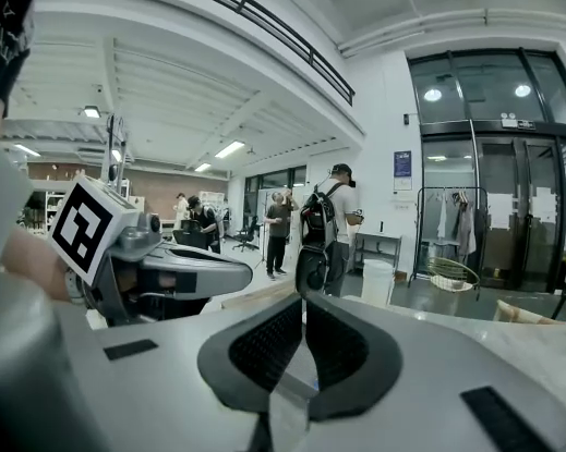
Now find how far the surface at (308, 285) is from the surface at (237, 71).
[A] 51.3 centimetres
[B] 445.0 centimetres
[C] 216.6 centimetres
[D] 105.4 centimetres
C
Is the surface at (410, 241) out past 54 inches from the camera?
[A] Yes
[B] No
A
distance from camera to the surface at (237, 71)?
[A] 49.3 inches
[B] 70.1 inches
A
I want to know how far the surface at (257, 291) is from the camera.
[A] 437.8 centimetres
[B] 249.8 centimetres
B
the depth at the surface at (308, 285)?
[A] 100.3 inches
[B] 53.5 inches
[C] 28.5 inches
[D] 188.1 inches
B
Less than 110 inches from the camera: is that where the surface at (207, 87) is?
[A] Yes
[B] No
A
